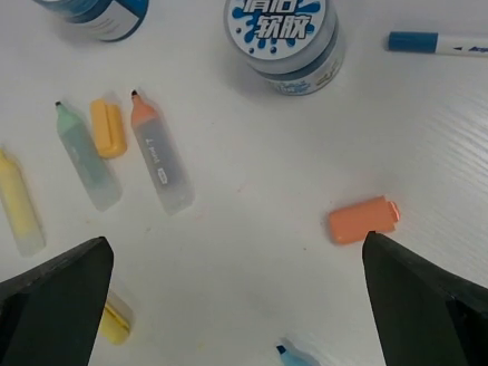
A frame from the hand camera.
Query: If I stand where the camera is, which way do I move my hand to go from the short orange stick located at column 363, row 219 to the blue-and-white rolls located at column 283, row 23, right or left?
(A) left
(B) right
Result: A
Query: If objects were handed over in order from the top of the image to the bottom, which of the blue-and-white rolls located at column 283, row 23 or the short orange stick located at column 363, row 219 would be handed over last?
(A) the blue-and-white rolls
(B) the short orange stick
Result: B
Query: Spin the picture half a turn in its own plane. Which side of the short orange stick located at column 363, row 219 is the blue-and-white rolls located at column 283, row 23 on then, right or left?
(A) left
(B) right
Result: B
